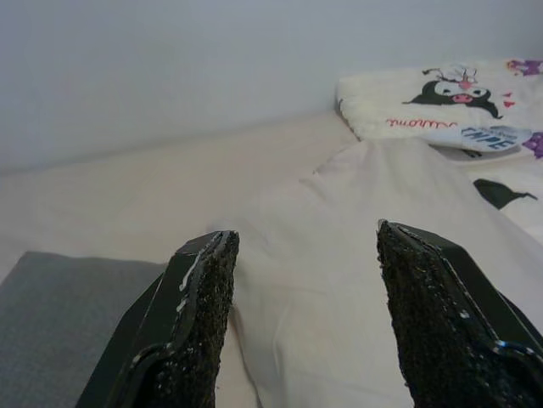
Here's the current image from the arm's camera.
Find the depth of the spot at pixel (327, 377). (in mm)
Somewhere near 260 mm.

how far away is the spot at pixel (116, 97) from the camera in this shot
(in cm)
83.6 cm.

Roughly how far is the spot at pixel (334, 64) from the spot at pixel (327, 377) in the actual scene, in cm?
~82.3 cm

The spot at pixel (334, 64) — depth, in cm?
90.4 cm or so.

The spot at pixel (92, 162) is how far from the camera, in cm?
89.0 cm.

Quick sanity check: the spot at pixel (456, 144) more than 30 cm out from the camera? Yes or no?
Yes

